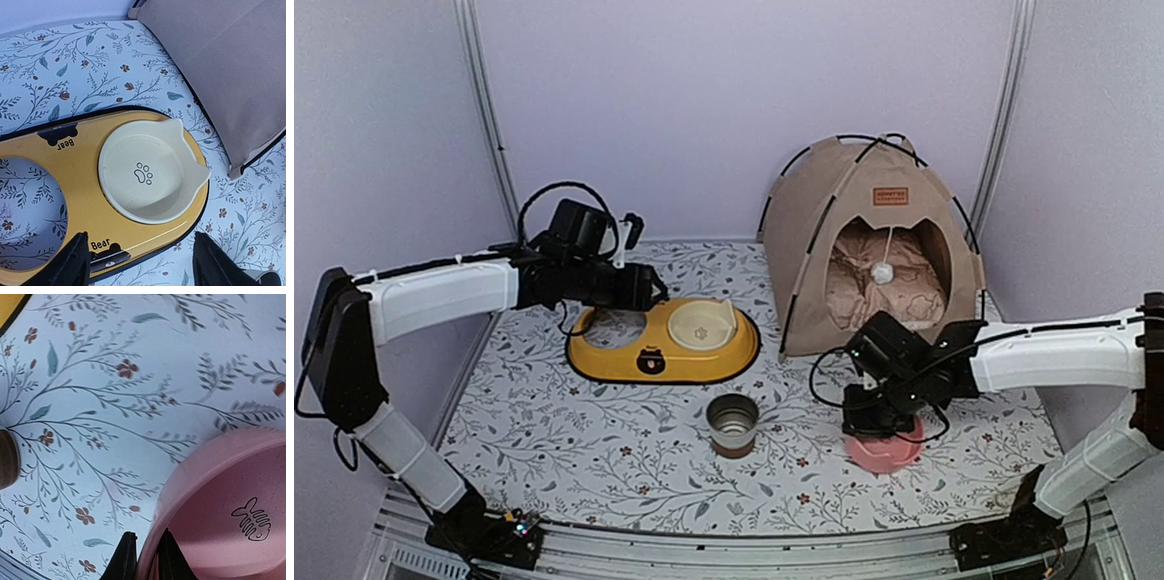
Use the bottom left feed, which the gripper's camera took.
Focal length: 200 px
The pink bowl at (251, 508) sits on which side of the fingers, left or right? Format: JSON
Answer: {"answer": "right"}
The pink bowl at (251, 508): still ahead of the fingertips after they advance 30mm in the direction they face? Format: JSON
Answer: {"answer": false}
